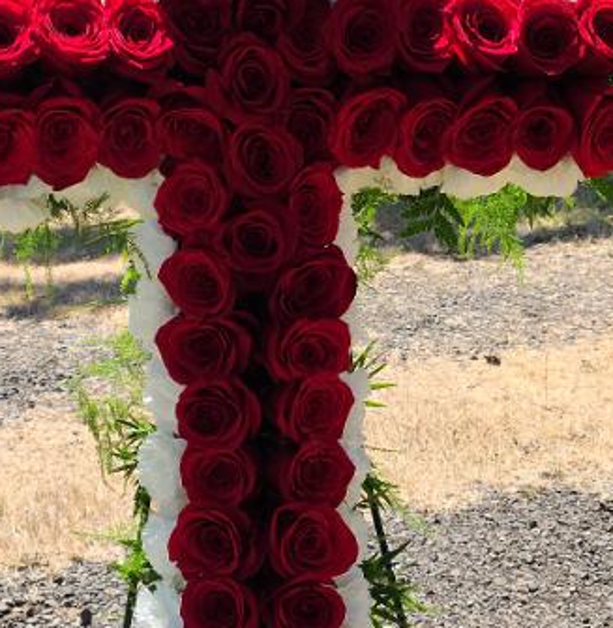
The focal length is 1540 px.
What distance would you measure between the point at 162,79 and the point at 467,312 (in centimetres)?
474

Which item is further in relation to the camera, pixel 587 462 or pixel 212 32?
pixel 587 462

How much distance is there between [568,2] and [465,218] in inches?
17.7

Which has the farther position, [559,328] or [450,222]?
[559,328]

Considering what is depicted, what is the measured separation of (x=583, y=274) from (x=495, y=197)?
16.1 feet

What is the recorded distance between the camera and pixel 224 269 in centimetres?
212

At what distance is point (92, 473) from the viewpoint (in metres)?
5.01

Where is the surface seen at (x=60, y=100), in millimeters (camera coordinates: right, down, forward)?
(-329, -286, 2050)

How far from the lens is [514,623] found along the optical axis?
414cm

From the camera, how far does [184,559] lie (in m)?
2.14

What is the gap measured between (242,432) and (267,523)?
15 cm

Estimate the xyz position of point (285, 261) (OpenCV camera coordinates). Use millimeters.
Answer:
(-29, -73, 2149)

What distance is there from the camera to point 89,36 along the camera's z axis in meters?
2.07

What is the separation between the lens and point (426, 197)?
2.36 metres

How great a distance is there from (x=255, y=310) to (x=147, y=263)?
18cm

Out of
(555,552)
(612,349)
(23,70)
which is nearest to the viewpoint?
(23,70)

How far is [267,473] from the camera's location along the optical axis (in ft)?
7.22

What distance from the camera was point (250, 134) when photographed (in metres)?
2.09

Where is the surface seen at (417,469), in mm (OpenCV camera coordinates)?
(357, 503, 5001)

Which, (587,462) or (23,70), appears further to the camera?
(587,462)

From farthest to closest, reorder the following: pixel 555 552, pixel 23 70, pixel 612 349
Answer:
pixel 612 349 > pixel 555 552 > pixel 23 70

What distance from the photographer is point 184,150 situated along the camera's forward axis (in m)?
2.11

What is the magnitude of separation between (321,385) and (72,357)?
419 centimetres
